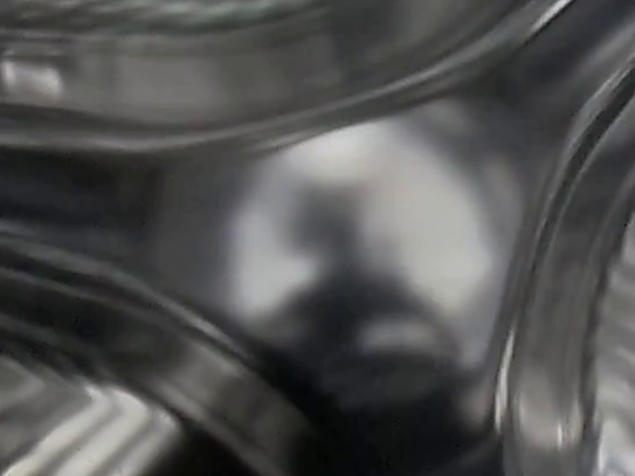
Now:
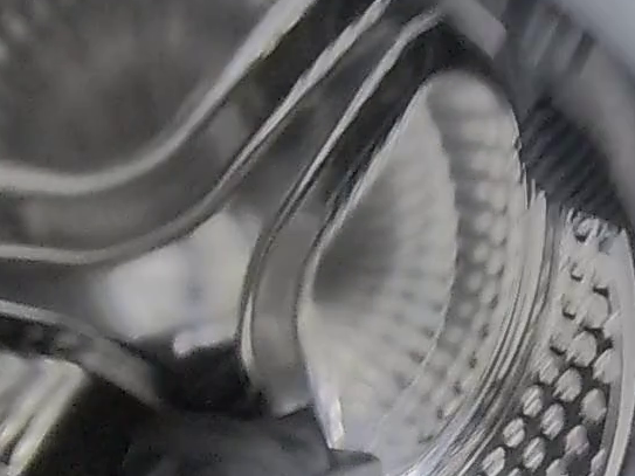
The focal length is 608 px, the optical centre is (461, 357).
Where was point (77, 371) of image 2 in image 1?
[168, 419]
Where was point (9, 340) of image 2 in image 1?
[55, 340]
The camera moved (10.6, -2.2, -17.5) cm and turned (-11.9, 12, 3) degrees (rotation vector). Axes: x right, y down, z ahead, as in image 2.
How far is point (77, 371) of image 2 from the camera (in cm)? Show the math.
Match in image 1: (168, 419)
Lens distortion: too large to triangulate
Estimated depth: about 32.4 cm
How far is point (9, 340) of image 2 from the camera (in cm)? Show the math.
Match in image 1: (55, 340)
Lens distortion: too large to triangulate
Estimated depth: about 30.0 cm
